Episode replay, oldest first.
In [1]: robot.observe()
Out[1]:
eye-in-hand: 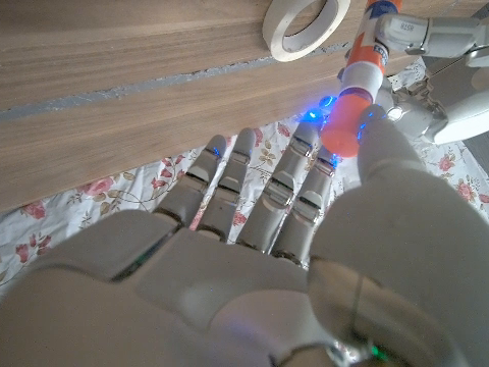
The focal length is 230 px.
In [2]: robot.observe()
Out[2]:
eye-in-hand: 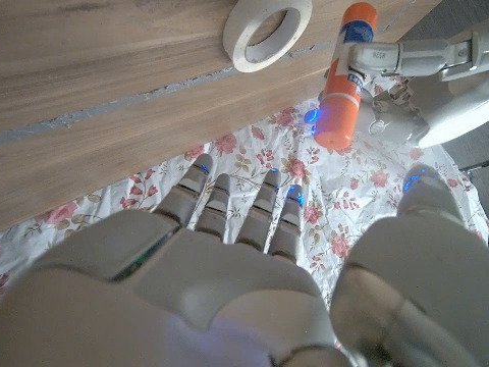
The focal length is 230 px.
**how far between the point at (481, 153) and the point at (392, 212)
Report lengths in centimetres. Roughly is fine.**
140 centimeters

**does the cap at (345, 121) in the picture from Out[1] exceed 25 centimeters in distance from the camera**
no

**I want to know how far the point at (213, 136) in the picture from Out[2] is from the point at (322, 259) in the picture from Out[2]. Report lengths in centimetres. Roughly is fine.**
42 centimeters

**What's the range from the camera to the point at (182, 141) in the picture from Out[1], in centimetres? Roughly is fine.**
51 centimeters

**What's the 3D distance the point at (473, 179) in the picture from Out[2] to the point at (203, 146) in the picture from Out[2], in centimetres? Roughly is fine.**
203 centimeters

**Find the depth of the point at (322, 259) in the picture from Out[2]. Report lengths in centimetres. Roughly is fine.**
60 centimeters

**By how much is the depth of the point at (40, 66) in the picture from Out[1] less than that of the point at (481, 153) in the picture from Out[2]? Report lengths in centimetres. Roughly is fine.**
121 centimeters

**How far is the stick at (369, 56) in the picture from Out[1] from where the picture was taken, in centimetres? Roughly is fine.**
15 centimeters

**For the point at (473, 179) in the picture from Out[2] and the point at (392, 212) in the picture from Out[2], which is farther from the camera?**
the point at (473, 179) in the picture from Out[2]

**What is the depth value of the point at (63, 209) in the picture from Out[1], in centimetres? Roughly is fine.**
48 centimeters

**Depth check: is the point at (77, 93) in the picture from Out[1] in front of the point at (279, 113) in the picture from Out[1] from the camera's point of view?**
yes

